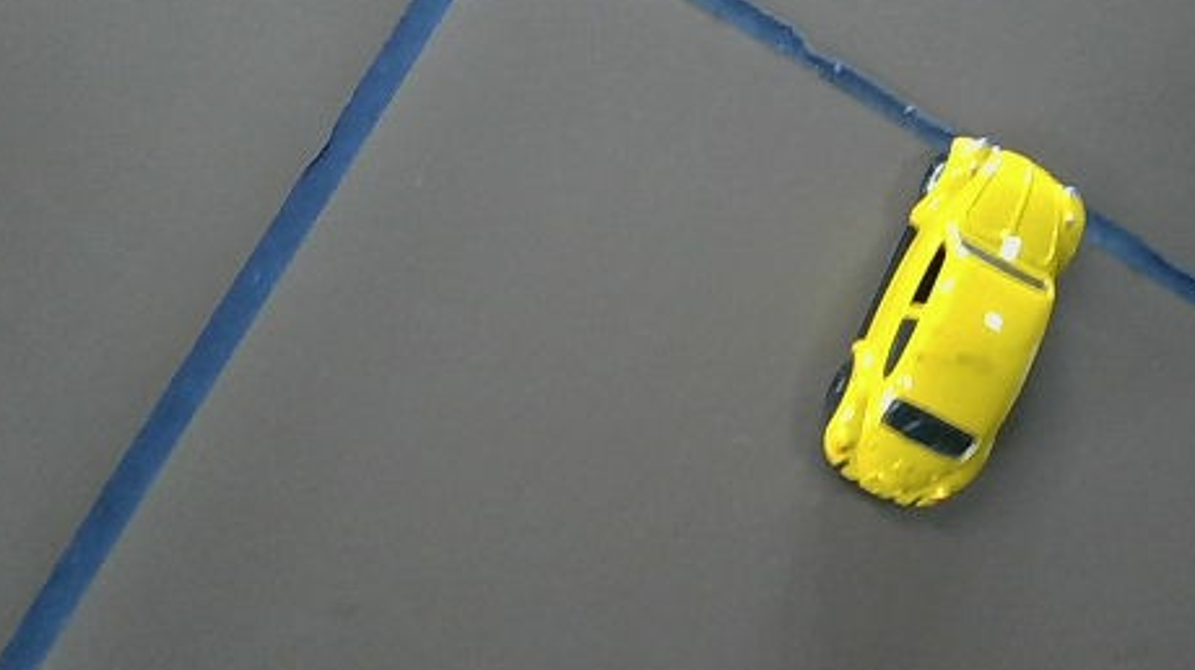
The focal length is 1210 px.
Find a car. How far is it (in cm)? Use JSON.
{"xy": [928, 383], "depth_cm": 33.1}
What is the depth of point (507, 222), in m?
0.346
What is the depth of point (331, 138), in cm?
33.9
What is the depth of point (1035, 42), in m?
0.387
